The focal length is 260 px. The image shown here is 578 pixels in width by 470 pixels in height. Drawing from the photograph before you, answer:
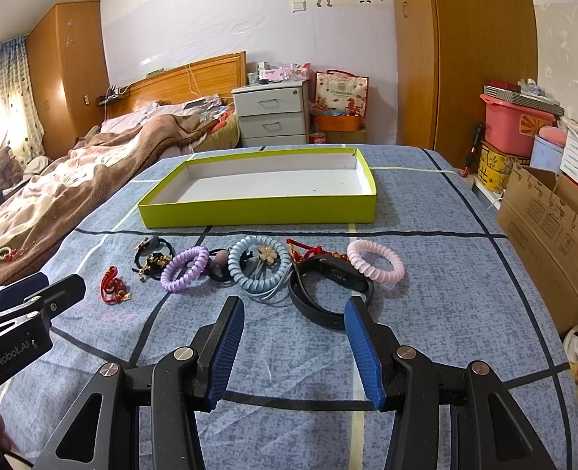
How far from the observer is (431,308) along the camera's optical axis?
0.167 m

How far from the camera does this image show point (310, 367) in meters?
0.145

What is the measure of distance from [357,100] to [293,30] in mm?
683

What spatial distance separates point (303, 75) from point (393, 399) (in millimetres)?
1737

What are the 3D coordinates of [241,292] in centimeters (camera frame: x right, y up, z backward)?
(-3.8, -4.6, -20.2)

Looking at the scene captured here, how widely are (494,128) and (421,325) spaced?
1036 mm

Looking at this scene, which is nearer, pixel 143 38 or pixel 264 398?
pixel 264 398

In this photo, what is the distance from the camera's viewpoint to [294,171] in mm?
382

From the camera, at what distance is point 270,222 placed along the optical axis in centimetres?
27.2

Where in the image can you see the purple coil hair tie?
(183, 269)

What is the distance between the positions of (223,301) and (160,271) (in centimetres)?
8.0

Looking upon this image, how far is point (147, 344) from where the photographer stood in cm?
16.1

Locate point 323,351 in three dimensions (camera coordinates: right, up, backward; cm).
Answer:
(2.2, -7.5, -15.4)

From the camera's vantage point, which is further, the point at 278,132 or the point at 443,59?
the point at 278,132

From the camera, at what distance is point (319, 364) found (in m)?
0.147

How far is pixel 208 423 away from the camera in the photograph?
11.6 cm

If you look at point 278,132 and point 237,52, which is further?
point 237,52

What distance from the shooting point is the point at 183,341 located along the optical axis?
0.543 ft
